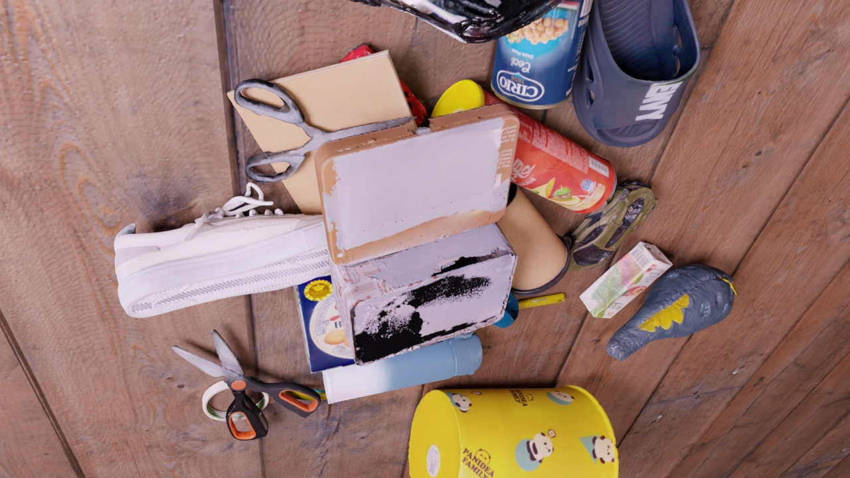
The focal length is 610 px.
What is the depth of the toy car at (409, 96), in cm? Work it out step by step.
Edges: (348, 52), (427, 117)
Physical size parallel to the image plane ≈ 9.4 cm
Size in pixels = √((427 − 348)² + (117 − 52)²) = 102 px
Depth = focal length × physical size ÷ size in pixels = 610 × 9.4 ÷ 102 = 56.2 cm
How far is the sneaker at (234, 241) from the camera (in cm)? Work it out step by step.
Edges: (114, 271), (324, 226)
Physical size parallel to the image plane ≈ 21.3 cm
Size in pixels = √((324 − 114)² + (271 − 226)²) = 215 px
Depth = focal length × physical size ÷ size in pixels = 610 × 21.3 ÷ 215 = 60.4 cm
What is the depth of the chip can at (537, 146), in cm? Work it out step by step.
Edges: (438, 99), (608, 201)
Physical size parallel to the image plane ≈ 20.5 cm
Size in pixels = √((608 − 438)² + (201 − 99)²) = 198 px
Depth = focal length × physical size ÷ size in pixels = 610 × 20.5 ÷ 198 = 63.2 cm
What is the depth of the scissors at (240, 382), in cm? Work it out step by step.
Edges: (177, 346), (242, 440)
Physical size parallel to the image plane ≈ 14.8 cm
Size in pixels = √((242 − 177)² + (440 − 346)²) = 114 px
Depth = focal length × physical size ÷ size in pixels = 610 × 14.8 ÷ 114 = 79.2 cm
